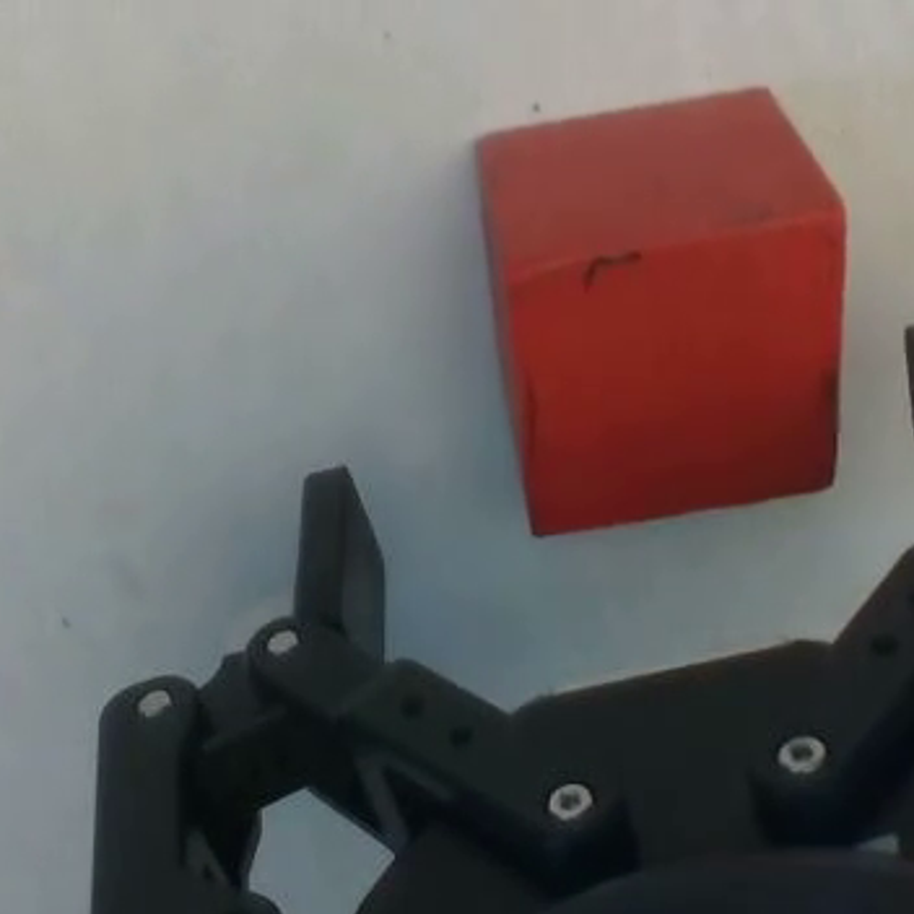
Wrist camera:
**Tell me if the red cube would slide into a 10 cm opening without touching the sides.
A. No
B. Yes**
B.

